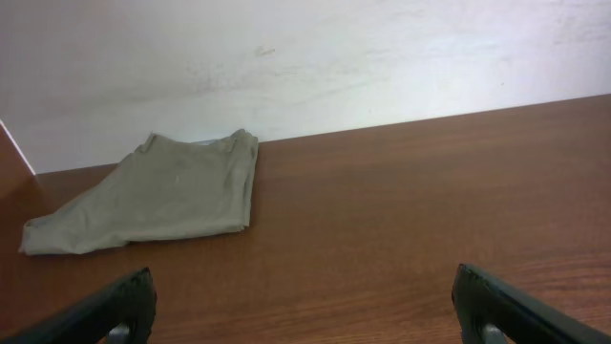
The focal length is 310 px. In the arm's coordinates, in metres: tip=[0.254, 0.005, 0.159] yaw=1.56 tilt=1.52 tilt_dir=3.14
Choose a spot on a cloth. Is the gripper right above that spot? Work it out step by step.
Cloth: pixel (173, 195)
Going straight down, the gripper lands: below the image
Error right in the image ~ -0.212 m
Error up in the image ~ 0.307 m
Image right, in the arm's axes = (cos(yaw), sin(yaw)) = (cos(1.56), sin(1.56)) = (0.011, 1.000)
Image up, in the arm's axes = (-sin(yaw), cos(yaw)) = (-1.000, 0.011)
Move = error right * image right + error up * image up = -0.212 * (0.011, 1.000) + 0.307 * (-1.000, 0.011) = (-0.309, -0.209) m
New position = tip + move = (0.254, 0.005) + (-0.309, -0.209) = (-0.055, -0.204) m
Length of the move = sqrt((-0.309)**2 + (-0.209)**2) = 0.373 m
Lined up (within 0.02 m)? 0.373 >= 0.02, so no
